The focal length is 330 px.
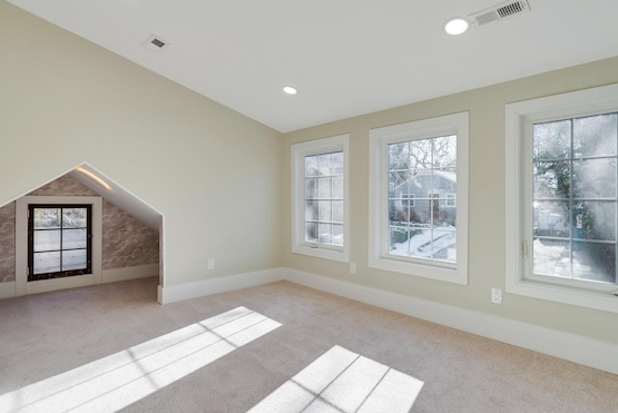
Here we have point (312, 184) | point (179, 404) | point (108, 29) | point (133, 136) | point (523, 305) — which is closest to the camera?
point (179, 404)

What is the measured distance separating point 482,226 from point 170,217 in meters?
3.35

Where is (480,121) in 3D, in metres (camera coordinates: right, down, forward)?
(1.54, -0.76, 2.82)

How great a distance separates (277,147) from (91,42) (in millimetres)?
2425

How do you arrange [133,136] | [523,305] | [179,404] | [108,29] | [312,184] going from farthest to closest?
1. [312,184]
2. [133,136]
3. [108,29]
4. [523,305]
5. [179,404]

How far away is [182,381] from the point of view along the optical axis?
223 centimetres

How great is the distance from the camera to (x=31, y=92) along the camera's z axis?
3122mm

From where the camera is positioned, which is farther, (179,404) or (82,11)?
(82,11)

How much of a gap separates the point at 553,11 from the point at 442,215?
183 cm

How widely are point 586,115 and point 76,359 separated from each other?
4288mm

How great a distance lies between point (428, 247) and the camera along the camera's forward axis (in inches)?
130

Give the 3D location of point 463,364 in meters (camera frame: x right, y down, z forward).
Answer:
(1.14, 1.16, 2.35)

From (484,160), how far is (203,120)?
3.25 meters

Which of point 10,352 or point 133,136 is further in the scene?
point 133,136

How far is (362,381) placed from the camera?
2.18m

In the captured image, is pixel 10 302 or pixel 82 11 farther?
pixel 10 302

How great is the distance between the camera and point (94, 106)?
3448 millimetres

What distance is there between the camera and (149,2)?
2589mm

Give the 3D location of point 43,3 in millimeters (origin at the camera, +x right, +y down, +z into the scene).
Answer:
(-2294, -1764, 2947)

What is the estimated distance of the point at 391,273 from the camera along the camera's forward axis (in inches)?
139

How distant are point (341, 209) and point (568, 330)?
2576 mm

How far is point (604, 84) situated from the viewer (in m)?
2.21

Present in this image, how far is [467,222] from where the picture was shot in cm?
290
